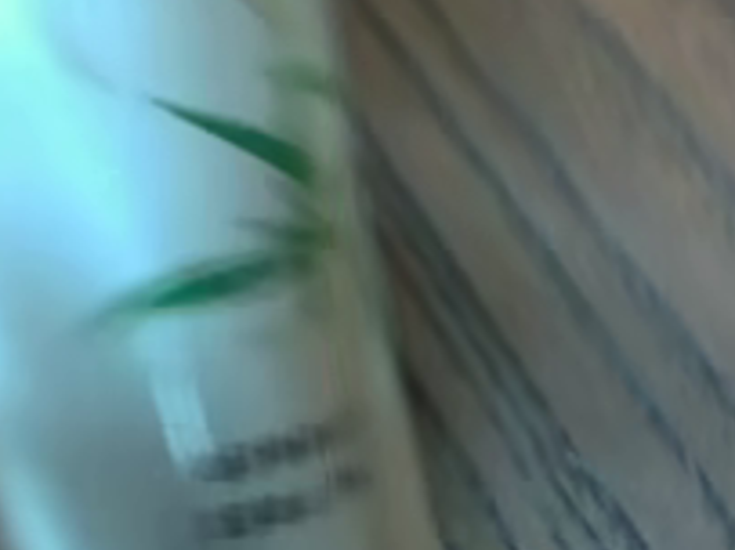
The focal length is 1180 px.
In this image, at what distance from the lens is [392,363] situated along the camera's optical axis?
134mm

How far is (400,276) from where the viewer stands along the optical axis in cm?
13.4

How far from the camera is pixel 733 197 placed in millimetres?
140

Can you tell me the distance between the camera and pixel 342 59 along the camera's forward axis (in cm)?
13.4

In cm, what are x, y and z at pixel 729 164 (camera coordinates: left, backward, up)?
(-3.8, -14.0, 1.2)

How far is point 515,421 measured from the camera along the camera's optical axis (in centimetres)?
13.6

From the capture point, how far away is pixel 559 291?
13.7 centimetres

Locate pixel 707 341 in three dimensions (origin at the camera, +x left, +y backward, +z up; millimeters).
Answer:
(-35, -139, -7)

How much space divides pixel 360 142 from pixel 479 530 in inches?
1.73

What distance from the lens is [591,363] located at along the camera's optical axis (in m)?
0.137

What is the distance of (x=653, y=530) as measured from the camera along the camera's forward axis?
138 millimetres

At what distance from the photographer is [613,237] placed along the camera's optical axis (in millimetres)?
138

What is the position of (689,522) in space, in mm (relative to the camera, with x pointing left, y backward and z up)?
(-33, -138, -26)
